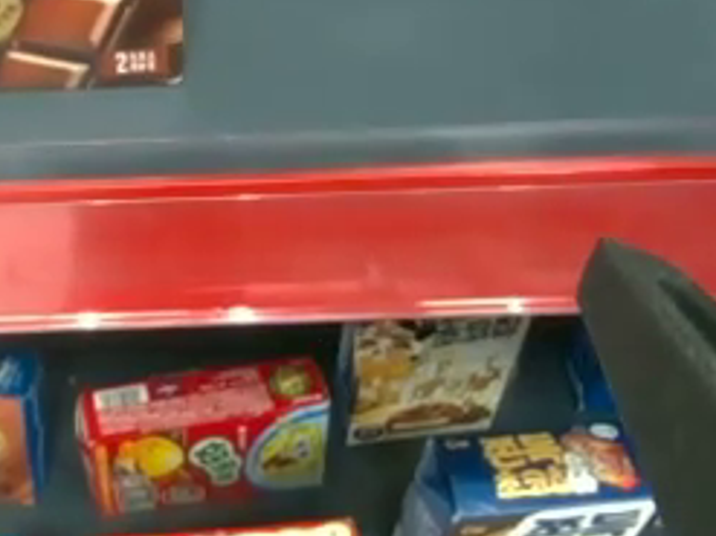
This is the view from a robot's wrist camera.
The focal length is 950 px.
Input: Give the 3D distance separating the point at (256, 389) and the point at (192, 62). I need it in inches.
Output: Approx. 11.7 in
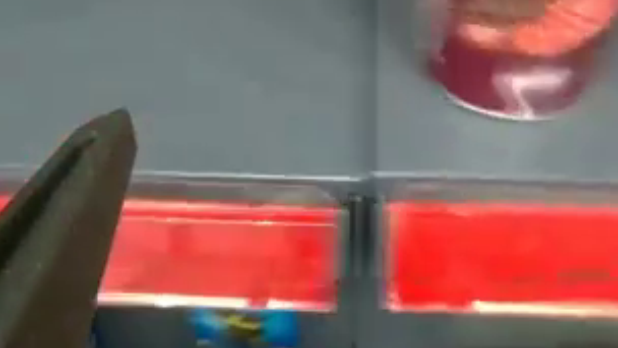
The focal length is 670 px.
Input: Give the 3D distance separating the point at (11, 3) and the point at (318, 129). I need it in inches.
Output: Approx. 6.1 in
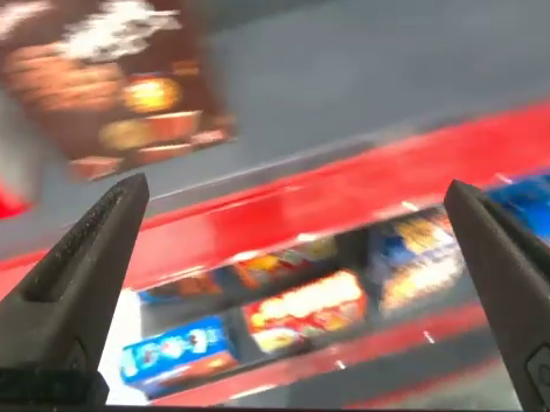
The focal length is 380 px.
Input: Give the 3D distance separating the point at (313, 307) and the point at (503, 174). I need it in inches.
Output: Approx. 11.1 in
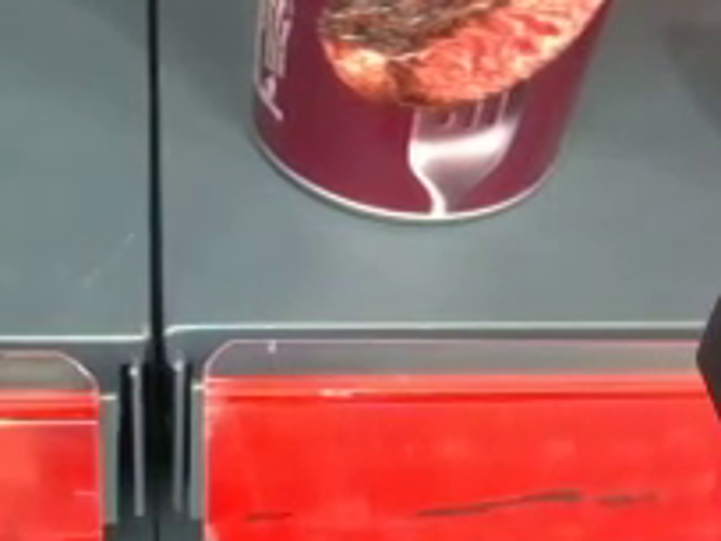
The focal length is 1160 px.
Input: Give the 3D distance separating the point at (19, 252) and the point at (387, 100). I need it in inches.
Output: Approx. 3.0 in
